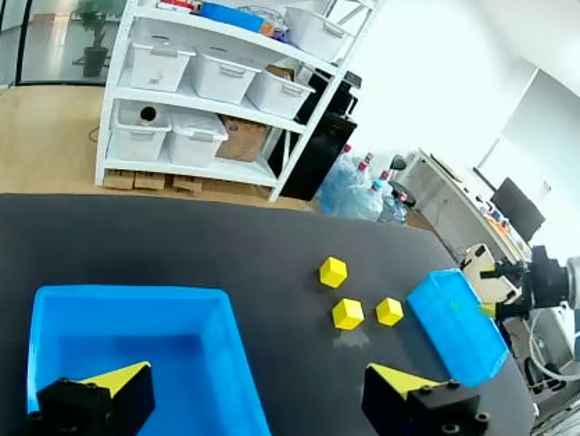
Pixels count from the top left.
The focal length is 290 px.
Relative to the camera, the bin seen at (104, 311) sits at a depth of 7.9 inches.
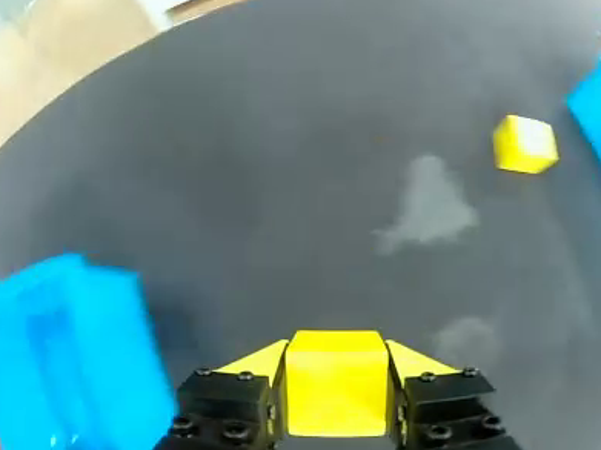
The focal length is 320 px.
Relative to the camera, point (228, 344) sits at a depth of 7.7 inches.
